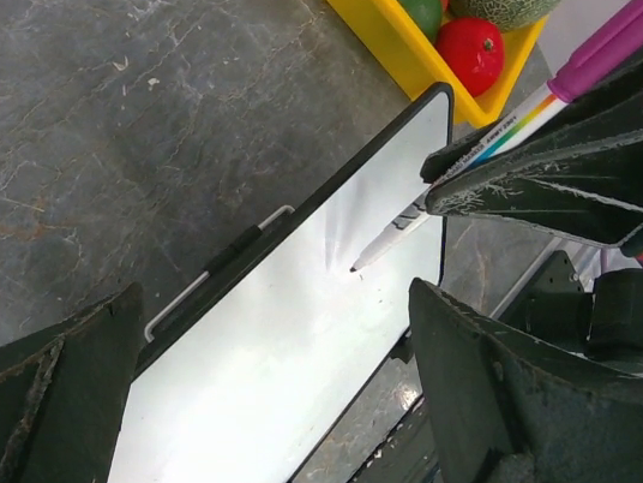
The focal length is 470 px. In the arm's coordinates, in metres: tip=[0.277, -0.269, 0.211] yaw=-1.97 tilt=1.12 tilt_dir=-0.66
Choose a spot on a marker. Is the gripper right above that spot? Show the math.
Marker: at (632, 27)
Where the gripper would land: (213, 302)
Offset right in the picture ≈ 0.080 m
Offset up in the picture ≈ 0.075 m
Picture right, in the arm's axes = (cos(yaw), sin(yaw)) = (cos(-1.97), sin(-1.97)) = (-0.389, -0.921)
Picture up, in the arm's axes = (-sin(yaw), cos(yaw)) = (0.921, -0.389)
Move = offset right × picture right + offset up × picture up = 0.080 × (-0.389, -0.921) + 0.075 × (0.921, -0.389) = (0.038, -0.103) m
Goal = tip + move = (0.277, -0.269) + (0.038, -0.103) = (0.315, -0.372) m
Length of the move = √(0.038² + (-0.103)²) = 0.110 m
Lined up (within 0.02 m)? 0.110 ≥ 0.02, so no
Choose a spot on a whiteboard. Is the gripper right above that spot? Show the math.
Whiteboard: at (235, 405)
Where the gripper would land: (213, 302)
Offset right in the picture ≈ 0.028 m
Offset up in the picture ≈ -0.050 m
Picture right, in the arm's axes = (cos(yaw), sin(yaw)) = (cos(-1.97), sin(-1.97)) = (-0.389, -0.921)
Picture up, in the arm's axes = (-sin(yaw), cos(yaw)) = (0.921, -0.389)
Move = offset right × picture right + offset up × picture up = 0.028 × (-0.389, -0.921) + (-0.050) × (0.921, -0.389) = (-0.057, -0.006) m
Goal = tip + move = (0.277, -0.269) + (-0.057, -0.006) = (0.220, -0.275) m
Length of the move = √((-0.057)² + (-0.006)²) = 0.057 m
Lined up (within 0.02 m)? 0.057 ≥ 0.02, so no
